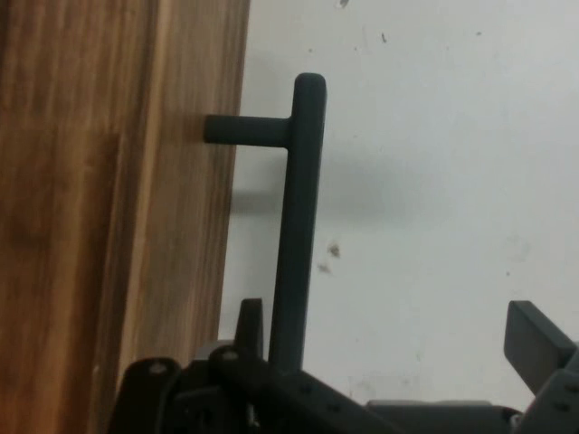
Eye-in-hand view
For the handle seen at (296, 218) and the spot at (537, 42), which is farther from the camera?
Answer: The spot at (537, 42).
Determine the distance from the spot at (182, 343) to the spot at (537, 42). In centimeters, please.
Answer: 25.0 centimeters.
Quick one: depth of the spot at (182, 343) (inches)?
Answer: 9.9 inches.
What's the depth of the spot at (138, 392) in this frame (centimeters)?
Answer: 11.0 centimeters.
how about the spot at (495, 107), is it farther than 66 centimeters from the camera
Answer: No.
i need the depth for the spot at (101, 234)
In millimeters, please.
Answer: 189 millimeters.
